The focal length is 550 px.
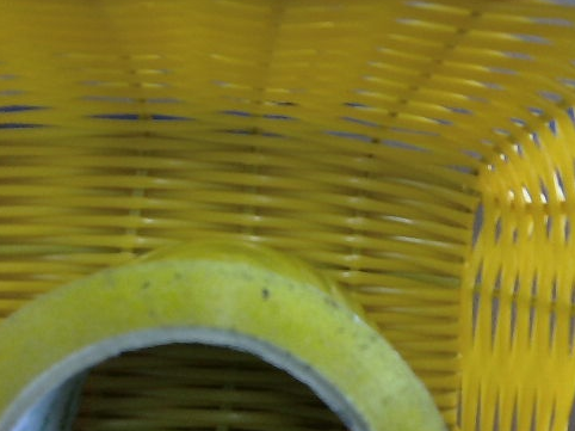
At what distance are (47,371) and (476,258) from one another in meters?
0.110

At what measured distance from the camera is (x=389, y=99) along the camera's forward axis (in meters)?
0.135

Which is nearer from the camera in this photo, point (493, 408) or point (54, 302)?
point (54, 302)

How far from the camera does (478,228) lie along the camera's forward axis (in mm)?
153

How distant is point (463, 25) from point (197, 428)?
0.404 ft

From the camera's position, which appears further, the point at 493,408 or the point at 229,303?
the point at 493,408

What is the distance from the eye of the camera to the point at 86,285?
0.100m

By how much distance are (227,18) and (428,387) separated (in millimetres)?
111

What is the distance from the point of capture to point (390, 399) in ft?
0.338

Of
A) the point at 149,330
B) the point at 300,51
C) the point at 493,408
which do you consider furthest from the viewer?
the point at 493,408

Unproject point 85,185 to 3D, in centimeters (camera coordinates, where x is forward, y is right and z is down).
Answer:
(15.3, -5.6, -0.8)

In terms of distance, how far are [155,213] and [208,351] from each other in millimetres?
41

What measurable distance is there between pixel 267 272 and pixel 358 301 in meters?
0.056

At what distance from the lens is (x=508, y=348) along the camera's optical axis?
0.144m

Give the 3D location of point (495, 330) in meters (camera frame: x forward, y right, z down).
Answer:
(0.148, 0.056, 0.031)

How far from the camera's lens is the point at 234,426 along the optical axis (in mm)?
155

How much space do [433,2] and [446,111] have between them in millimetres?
38

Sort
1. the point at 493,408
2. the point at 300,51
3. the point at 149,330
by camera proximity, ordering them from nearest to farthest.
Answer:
the point at 149,330 → the point at 300,51 → the point at 493,408

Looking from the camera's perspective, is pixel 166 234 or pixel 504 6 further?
pixel 166 234

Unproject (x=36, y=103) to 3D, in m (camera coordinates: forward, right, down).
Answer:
(0.146, -0.066, -0.030)

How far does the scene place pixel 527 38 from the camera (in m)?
0.113

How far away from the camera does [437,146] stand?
14.8cm

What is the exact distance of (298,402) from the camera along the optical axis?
15.4 cm
